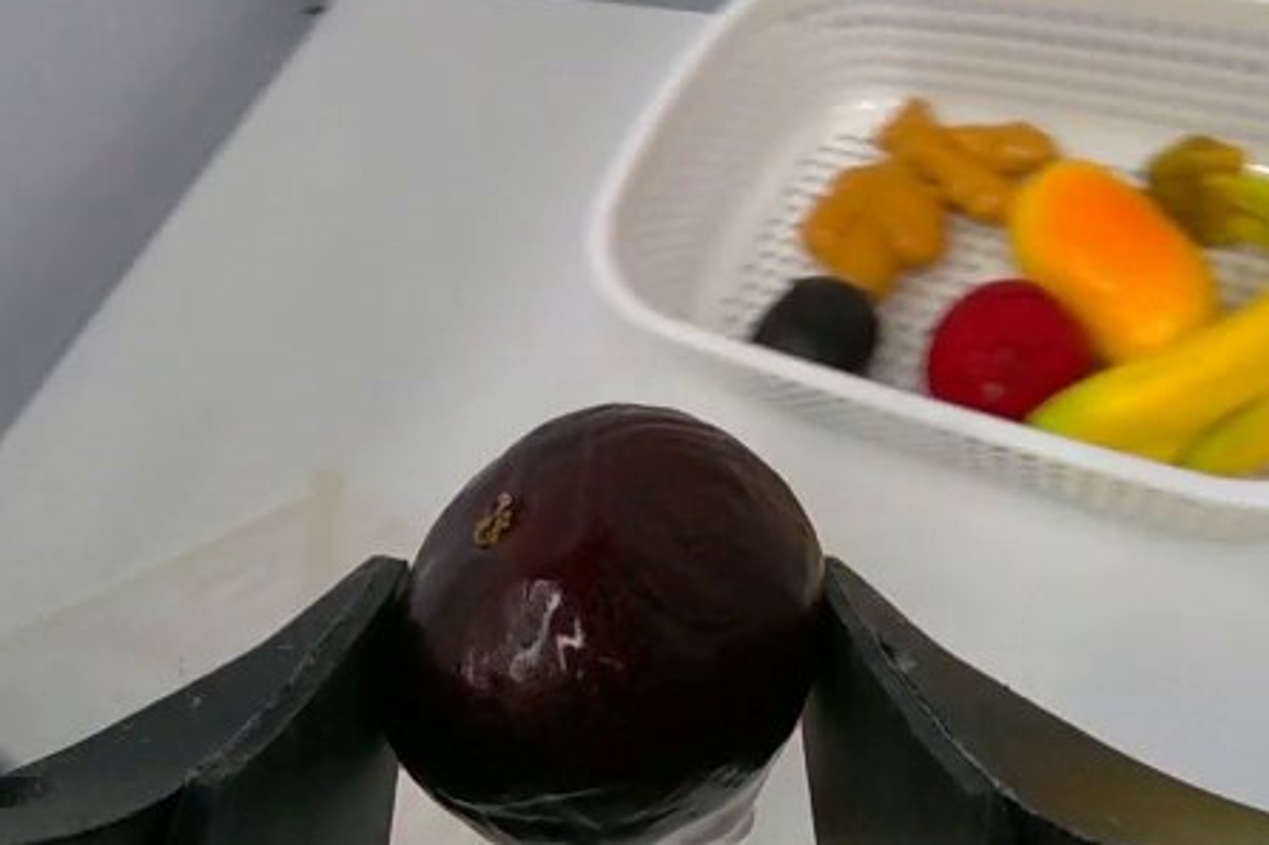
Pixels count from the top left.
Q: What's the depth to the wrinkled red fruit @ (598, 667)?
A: 4.3 inches
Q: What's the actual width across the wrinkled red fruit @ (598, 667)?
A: 1.8 inches
